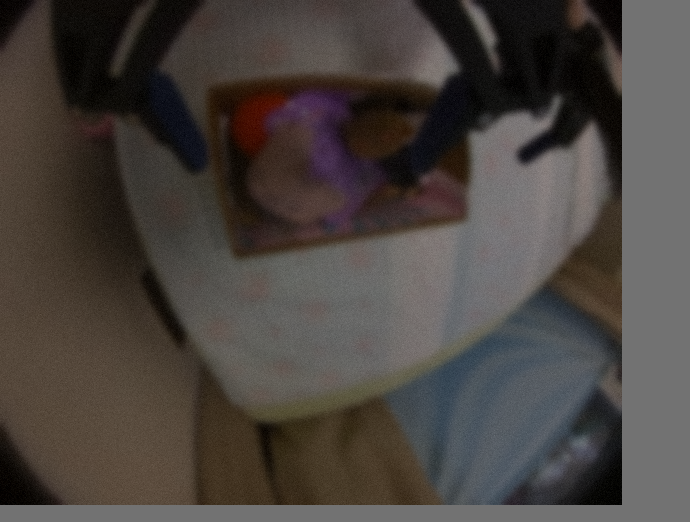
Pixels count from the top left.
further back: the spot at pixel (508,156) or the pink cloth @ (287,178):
spot at pixel (508,156)
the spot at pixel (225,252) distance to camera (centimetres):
32.0
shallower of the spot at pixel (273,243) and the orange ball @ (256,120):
orange ball @ (256,120)
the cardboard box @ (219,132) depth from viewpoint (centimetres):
19.2
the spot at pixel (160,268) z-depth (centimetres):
29.4
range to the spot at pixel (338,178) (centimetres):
25.8
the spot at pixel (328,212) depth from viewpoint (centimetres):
25.1
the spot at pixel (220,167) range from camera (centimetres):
19.9
